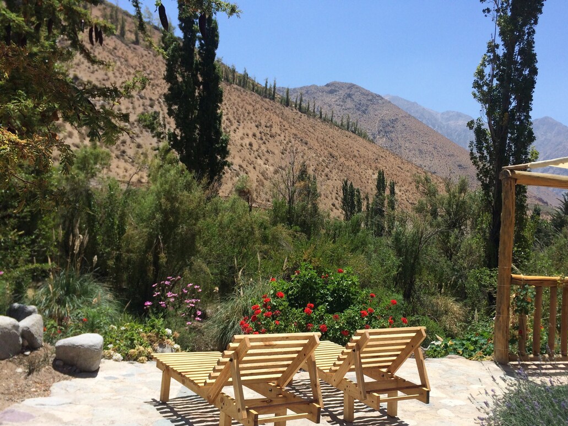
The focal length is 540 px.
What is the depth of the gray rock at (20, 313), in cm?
590.2
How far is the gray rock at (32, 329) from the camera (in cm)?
545.7
